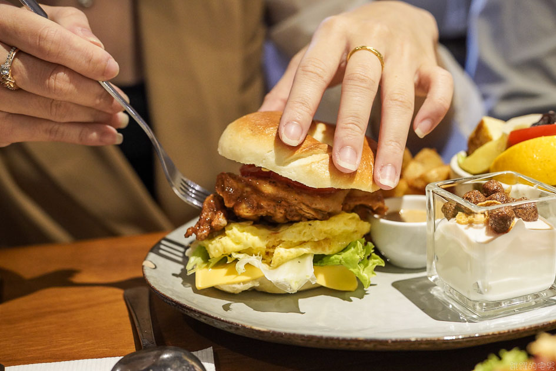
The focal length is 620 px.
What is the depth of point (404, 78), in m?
0.358
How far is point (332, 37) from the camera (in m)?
0.369
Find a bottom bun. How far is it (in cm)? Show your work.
Pixel: (261, 287)
Opposite edges: (214, 287), (319, 285)
Size in pixels = √((319 - 214)² + (287 - 285)²) = 105 px
True size ≈ 5.8 cm
Depth = focal length · true size / size in pixels = 620 · 5.8 / 105 = 34.2 cm
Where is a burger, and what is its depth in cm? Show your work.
Pixel: (284, 214)
Opposite edges: (185, 235), (379, 193)
Size in pixels = √((379 - 185)² + (235 - 193)²) = 198 px
True size ≈ 11.1 cm
Depth = focal length · true size / size in pixels = 620 · 11.1 / 198 = 34.8 cm
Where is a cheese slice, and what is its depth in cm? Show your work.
Pixel: (255, 273)
Opposite edges: (195, 275), (356, 278)
Size in pixels = √((356 - 195)² + (278 - 275)²) = 161 px
True size ≈ 9.0 cm
Depth = focal length · true size / size in pixels = 620 · 9.0 / 161 = 34.7 cm
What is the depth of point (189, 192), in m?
0.388
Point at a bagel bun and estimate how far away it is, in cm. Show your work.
Pixel: (298, 158)
Opposite edges: (223, 133), (371, 174)
Size in pixels = √((371 - 223)² + (174 - 133)²) = 154 px
True size ≈ 8.3 cm
Depth = focal length · true size / size in pixels = 620 · 8.3 / 154 = 33.4 cm
